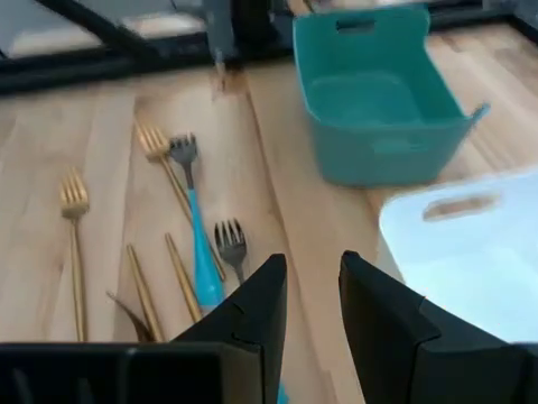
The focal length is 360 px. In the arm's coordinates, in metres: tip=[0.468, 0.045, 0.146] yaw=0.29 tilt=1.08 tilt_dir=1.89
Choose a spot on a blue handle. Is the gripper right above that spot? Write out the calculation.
Blue handle: pixel (209, 286)
Spot straight below the gripper: (312, 399)
Offset right in the image ≈ -0.075 m
Offset up in the image ≈ 0.075 m
Image right, in the arm's axes = (cos(yaw), sin(yaw)) = (cos(0.29), sin(0.29)) = (0.958, 0.286)
Image up, in the arm's axes = (-sin(yaw), cos(yaw)) = (-0.286, 0.958)
Move = offset right × image right + offset up × image up = -0.075 × (0.958, 0.286) + 0.075 × (-0.286, 0.958) = (-0.093, 0.050) m
Goal = tip + move = (0.468, 0.045) + (-0.093, 0.050) = (0.375, 0.095) m
Length of the move = √((-0.093)² + 0.050²) = 0.106 m
Lined up (within 0.02 m)? 0.106 ≥ 0.02, so no
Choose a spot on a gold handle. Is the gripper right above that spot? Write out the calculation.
Gold handle: pixel (184, 279)
Spot straight below the gripper: (312, 399)
Offset right in the image ≈ -0.095 m
Offset up in the image ≈ 0.083 m
Image right, in the arm's axes = (cos(yaw), sin(yaw)) = (cos(0.29), sin(0.29)) = (0.958, 0.286)
Image up, in the arm's axes = (-sin(yaw), cos(yaw)) = (-0.286, 0.958)
Move = offset right × image right + offset up × image up = -0.095 × (0.958, 0.286) + 0.083 × (-0.286, 0.958) = (-0.115, 0.052) m
Goal = tip + move = (0.468, 0.045) + (-0.115, 0.052) = (0.353, 0.097) m
Length of the move = √((-0.115)² + 0.052²) = 0.126 m
Lined up (within 0.02 m)? 0.126 ≥ 0.02, so no
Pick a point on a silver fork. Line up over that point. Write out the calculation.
Silver fork: pixel (231, 241)
Spot straight below the gripper: (312, 399)
Offset right in the image ≈ -0.059 m
Offset up in the image ≈ 0.107 m
Image right, in the arm's axes = (cos(yaw), sin(yaw)) = (cos(0.29), sin(0.29)) = (0.958, 0.286)
Image up, in the arm's axes = (-sin(yaw), cos(yaw)) = (-0.286, 0.958)
Move = offset right × image right + offset up × image up = -0.059 × (0.958, 0.286) + 0.107 × (-0.286, 0.958) = (-0.087, 0.086) m
Goal = tip + move = (0.468, 0.045) + (-0.087, 0.086) = (0.381, 0.131) m
Length of the move = √((-0.087)² + 0.086²) = 0.122 m
Lined up already (within 0.02 m)? 0.122 ≥ 0.02, so no
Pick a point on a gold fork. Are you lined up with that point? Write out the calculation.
Gold fork: pixel (74, 194)
Spot straight below the gripper: (312, 399)
Offset right in the image ≈ -0.216 m
Offset up in the image ≈ 0.172 m
Image right, in the arm's axes = (cos(yaw), sin(yaw)) = (cos(0.29), sin(0.29)) = (0.958, 0.286)
Image up, in the arm's axes = (-sin(yaw), cos(yaw)) = (-0.286, 0.958)
Move = offset right × image right + offset up × image up = -0.216 × (0.958, 0.286) + 0.172 × (-0.286, 0.958) = (-0.256, 0.103) m
Goal = tip + move = (0.468, 0.045) + (-0.256, 0.103) = (0.212, 0.148) m
Length of the move = √((-0.256)² + 0.103²) = 0.276 m
Lined up (within 0.02 m)? 0.276 ≥ 0.02, so no
